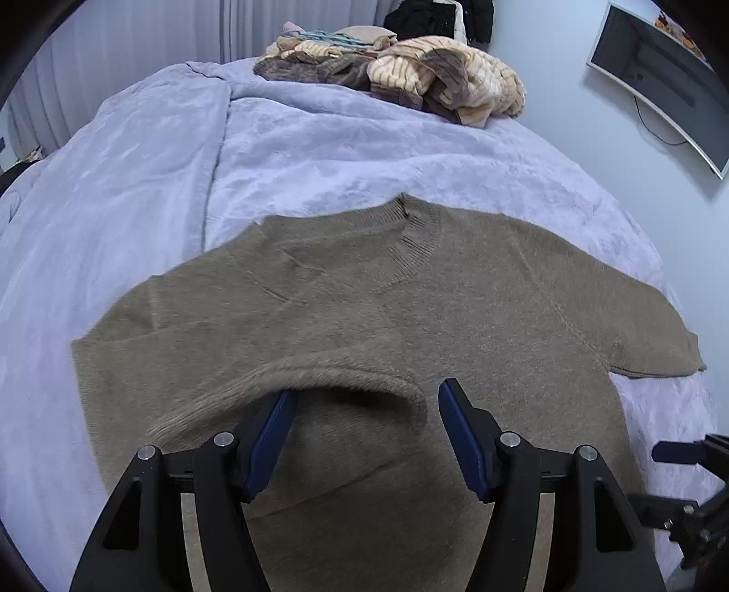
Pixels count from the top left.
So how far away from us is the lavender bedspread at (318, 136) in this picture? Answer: 32.2 cm
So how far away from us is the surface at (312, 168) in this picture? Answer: 28.7 cm
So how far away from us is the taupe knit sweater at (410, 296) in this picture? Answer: 20.9 cm
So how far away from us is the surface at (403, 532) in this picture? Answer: 12.2 cm
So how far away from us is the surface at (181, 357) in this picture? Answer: 15.0 cm
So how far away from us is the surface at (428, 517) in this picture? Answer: 12.8 cm
